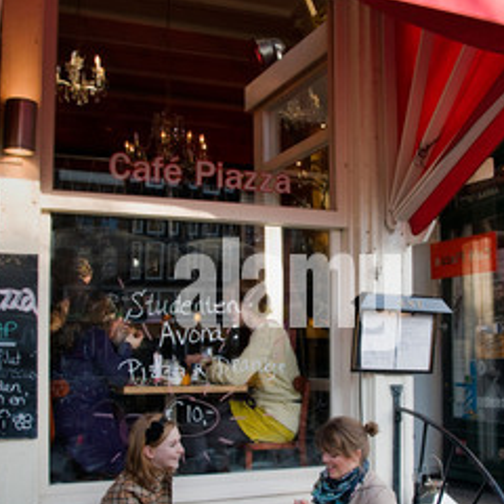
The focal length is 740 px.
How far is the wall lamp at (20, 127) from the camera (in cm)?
363.7
